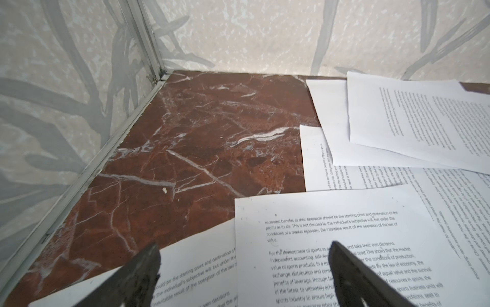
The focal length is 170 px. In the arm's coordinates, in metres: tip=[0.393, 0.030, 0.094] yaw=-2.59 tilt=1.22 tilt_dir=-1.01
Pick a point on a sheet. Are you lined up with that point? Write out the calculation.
Sheet: pixel (288, 227)
Going straight down, the gripper lands at: (244, 280)
Gap right in the picture ≈ 0.047 m
Gap up in the picture ≈ 0.042 m
Picture right, in the arm's axes = (cos(yaw), sin(yaw)) = (cos(-2.59), sin(-2.59)) = (-0.852, -0.524)
Picture up, in the arm's axes = (-sin(yaw), cos(yaw)) = (0.524, -0.852)
Move = gap right × picture right + gap up × picture up = 0.047 × (-0.852, -0.524) + 0.042 × (0.524, -0.852) = (-0.018, -0.060) m
Target = tip + move = (0.393, 0.030) + (-0.018, -0.060) = (0.375, -0.030) m
Distance to move = √((-0.018)² + (-0.060)²) = 0.063 m
Lined up (within 0.02 m)? 0.063 ≥ 0.02, so no
